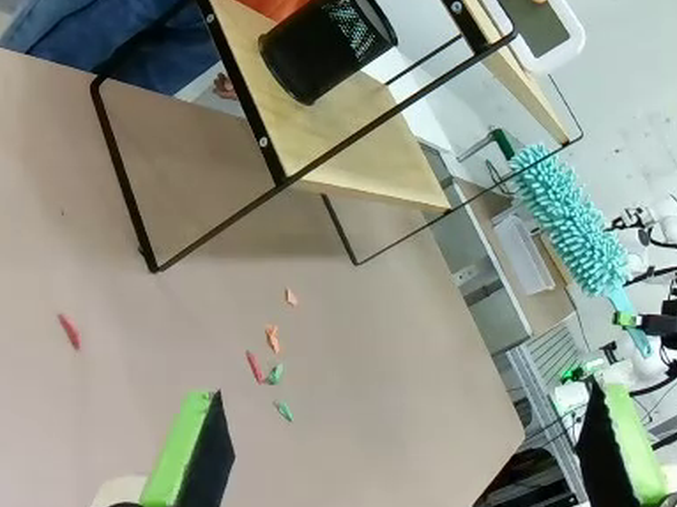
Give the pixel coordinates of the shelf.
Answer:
(340,90)

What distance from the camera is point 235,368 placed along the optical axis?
0.583 meters

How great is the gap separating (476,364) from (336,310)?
0.423 metres

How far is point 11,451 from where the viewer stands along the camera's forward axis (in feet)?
1.166

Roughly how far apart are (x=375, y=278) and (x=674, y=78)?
10.147 feet

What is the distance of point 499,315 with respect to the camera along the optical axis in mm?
3134

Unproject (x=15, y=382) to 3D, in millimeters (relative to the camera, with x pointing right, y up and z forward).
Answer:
(-213, -87, 381)

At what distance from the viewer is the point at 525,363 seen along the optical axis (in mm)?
2009

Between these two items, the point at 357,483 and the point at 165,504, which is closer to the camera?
the point at 165,504

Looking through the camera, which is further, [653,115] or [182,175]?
[653,115]

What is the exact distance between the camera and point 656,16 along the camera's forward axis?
321.2 centimetres

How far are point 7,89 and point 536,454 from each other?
2029 millimetres

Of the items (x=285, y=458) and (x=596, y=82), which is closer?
(x=285, y=458)

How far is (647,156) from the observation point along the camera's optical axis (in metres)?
3.300

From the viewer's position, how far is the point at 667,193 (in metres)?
3.250

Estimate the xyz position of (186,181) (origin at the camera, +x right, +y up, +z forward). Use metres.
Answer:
(-0.161, 0.076, 0.660)

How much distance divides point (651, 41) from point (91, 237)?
3604mm

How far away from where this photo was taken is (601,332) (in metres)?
3.303
